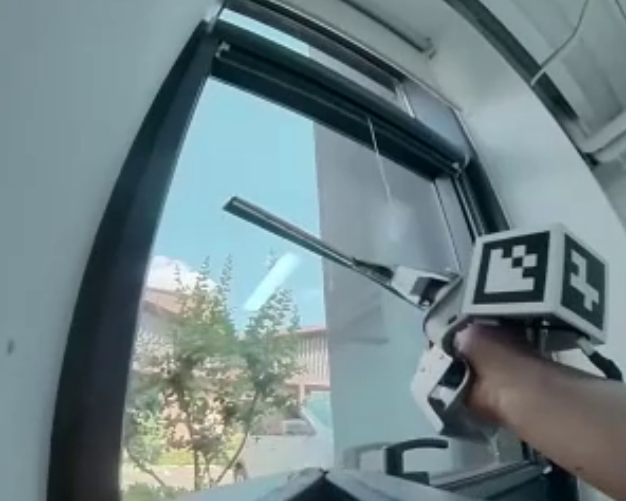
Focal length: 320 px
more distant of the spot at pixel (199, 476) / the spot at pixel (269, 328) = the spot at pixel (269, 328)
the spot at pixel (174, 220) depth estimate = 46 cm
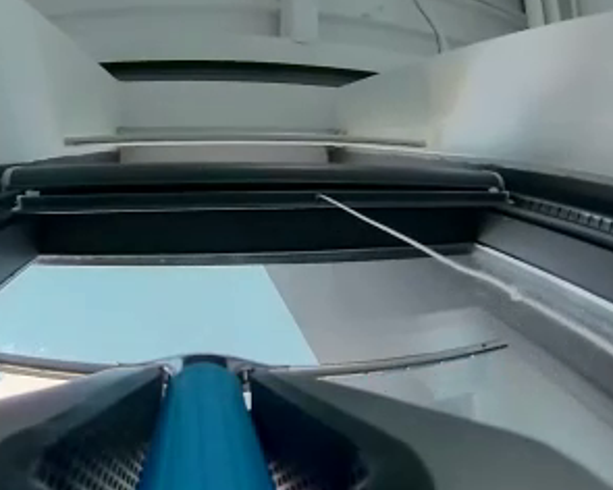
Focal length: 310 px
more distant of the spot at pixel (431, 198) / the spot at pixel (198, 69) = the spot at pixel (198, 69)
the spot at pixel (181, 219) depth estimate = 32 cm
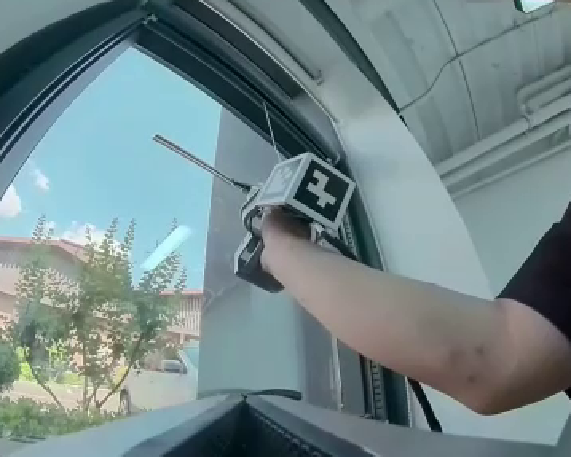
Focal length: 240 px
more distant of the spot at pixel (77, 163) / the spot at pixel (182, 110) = the spot at pixel (182, 110)
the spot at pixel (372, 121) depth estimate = 88 cm
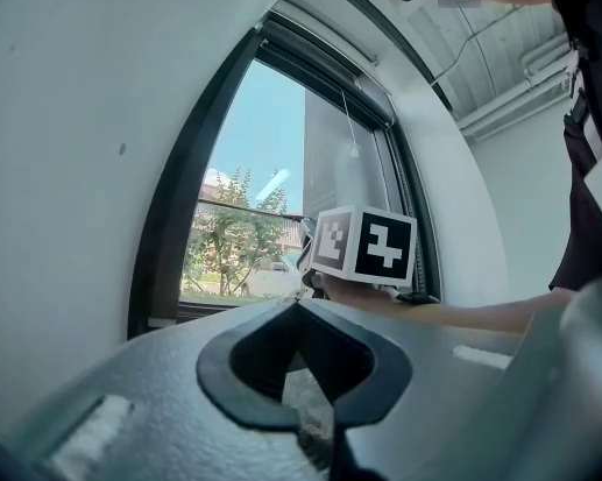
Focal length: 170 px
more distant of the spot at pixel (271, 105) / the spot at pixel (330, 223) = the spot at pixel (271, 105)
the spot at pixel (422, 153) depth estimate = 61 cm
